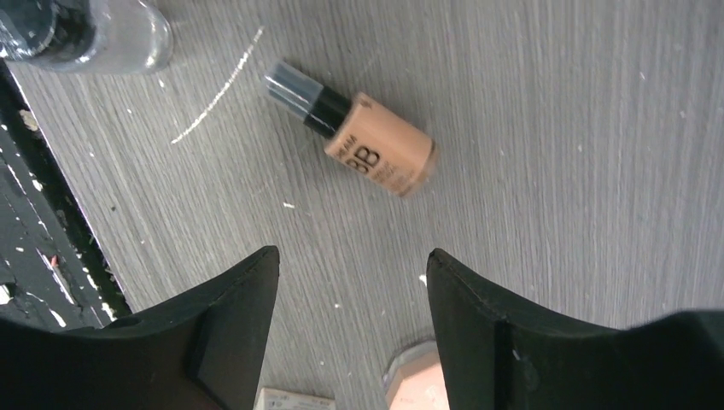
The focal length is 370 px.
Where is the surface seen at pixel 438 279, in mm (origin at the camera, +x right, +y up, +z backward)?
(28, -24, -127)

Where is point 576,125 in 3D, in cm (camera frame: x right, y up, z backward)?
(13.7, 5.3, -23.0)

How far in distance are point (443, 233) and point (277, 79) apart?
140 millimetres

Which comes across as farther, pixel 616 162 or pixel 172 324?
pixel 616 162

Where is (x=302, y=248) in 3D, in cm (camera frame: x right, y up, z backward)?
(-3.5, -2.4, -23.5)

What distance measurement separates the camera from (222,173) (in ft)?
0.697

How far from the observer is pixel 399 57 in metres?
0.203

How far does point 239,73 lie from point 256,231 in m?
0.091

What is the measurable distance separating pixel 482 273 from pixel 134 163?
230 mm

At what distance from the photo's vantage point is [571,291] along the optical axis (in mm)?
275

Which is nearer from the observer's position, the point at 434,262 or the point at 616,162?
the point at 434,262

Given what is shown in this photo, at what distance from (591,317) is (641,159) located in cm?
12.5

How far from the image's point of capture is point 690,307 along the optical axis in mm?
296

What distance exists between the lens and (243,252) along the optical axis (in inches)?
9.08

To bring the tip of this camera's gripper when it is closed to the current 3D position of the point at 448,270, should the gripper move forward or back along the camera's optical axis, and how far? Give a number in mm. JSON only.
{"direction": "back", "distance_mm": 35}

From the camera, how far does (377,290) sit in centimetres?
25.3

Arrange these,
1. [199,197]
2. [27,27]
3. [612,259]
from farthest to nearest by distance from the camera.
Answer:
[612,259] → [199,197] → [27,27]

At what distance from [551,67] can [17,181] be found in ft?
1.010

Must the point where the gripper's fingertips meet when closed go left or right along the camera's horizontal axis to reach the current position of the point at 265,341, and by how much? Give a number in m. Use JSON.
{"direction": "left", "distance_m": 0.029}

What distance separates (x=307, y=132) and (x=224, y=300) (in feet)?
0.449

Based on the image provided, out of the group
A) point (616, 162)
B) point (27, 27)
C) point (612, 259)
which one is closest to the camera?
point (27, 27)

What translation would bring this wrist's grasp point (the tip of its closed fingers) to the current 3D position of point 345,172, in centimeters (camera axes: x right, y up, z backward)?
(-0.4, 4.0, -7.2)

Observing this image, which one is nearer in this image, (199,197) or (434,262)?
(434,262)

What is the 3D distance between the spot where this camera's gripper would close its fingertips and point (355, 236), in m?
0.087

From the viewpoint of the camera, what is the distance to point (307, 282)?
24.3cm

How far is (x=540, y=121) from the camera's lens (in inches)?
8.90

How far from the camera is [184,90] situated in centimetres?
19.5
